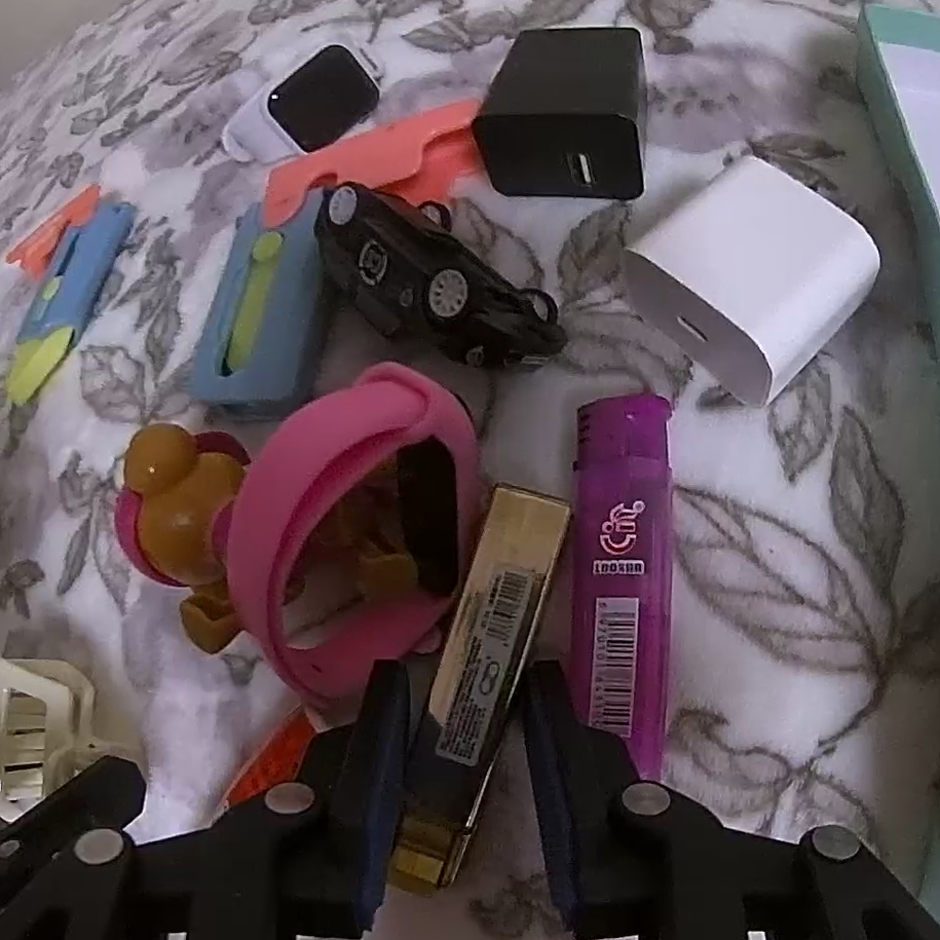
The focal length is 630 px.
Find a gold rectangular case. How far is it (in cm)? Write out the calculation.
Location: (493, 612)
Edge pixels: (433, 678), (509, 703)
Apparent size = sqrt((509 - 433)^2 + (703 - 678)^2) = 80 px
Actual size ≈ 1.4 cm
Depth = focal length * actual size / apparent size = 630 * 1.4 / 80 = 11.0 cm
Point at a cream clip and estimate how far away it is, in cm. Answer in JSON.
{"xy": [31, 725], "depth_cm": 15.0}
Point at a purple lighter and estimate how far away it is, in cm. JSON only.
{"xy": [622, 571], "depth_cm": 11.7}
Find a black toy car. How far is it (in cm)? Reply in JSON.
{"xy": [437, 284], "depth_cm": 12.2}
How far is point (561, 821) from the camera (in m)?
0.074
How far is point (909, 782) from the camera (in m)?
0.094
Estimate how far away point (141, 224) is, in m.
0.225
